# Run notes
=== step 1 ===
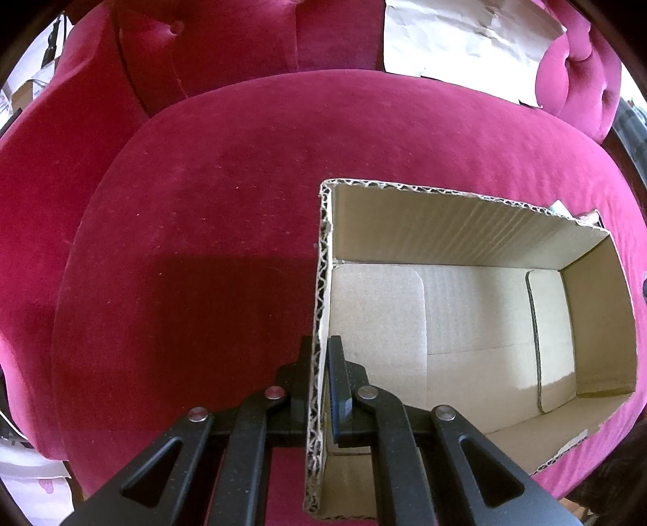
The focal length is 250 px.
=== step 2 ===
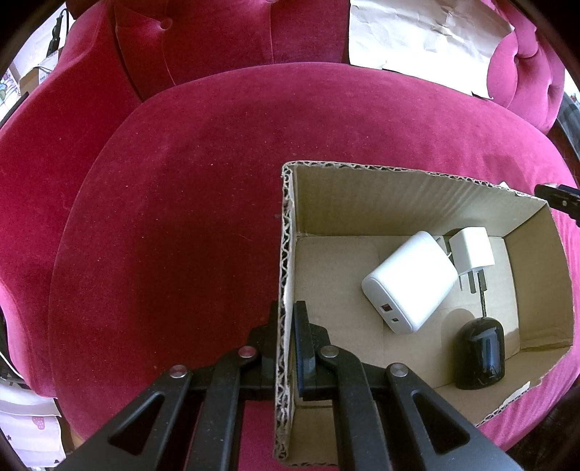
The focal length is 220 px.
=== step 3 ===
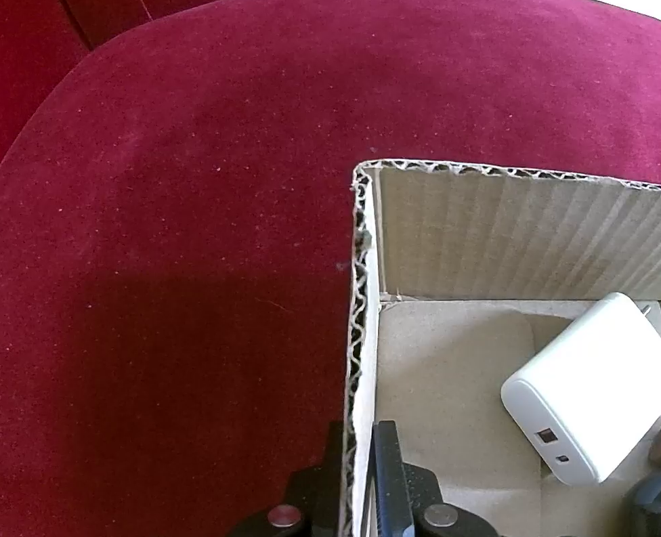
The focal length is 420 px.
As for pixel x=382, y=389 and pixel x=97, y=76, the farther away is pixel x=97, y=76.
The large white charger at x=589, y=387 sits 95 millimetres from the camera.
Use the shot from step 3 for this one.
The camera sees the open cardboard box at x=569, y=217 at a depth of 99 millimetres.
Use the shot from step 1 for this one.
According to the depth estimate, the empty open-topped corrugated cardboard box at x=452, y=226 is 108 millimetres from the camera.
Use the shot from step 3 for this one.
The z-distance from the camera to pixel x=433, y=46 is 222 millimetres.
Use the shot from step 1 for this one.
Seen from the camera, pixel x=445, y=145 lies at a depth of 184 millimetres.
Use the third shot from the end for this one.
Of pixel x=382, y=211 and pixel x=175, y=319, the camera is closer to pixel x=382, y=211.
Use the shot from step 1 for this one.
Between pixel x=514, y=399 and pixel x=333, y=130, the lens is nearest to pixel x=514, y=399.
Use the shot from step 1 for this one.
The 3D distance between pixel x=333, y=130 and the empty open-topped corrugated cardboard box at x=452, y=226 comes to 148 millimetres.
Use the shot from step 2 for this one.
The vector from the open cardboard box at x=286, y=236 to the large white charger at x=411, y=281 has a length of 73 millimetres.
